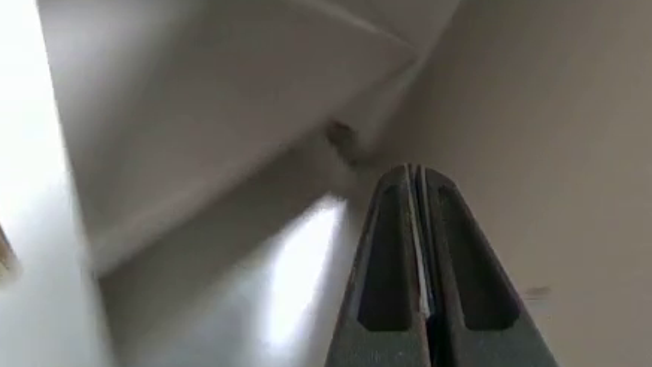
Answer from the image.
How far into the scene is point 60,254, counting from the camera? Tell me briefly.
27 centimetres.
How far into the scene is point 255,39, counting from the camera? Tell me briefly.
45 centimetres.
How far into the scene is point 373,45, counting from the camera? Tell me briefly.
51 centimetres.
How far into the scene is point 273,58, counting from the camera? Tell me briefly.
44 centimetres.
